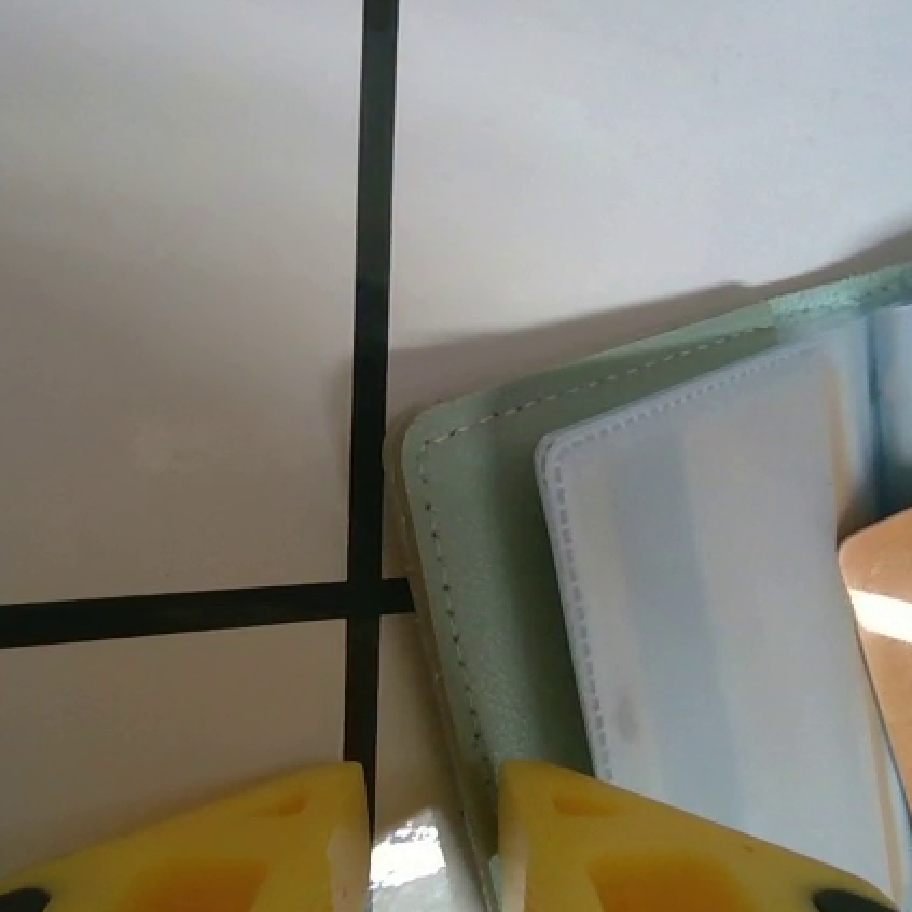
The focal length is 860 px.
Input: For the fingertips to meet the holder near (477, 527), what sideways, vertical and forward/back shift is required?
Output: Looks like 0.5 centimeters right, 2.8 centimeters up and 1.2 centimeters forward.
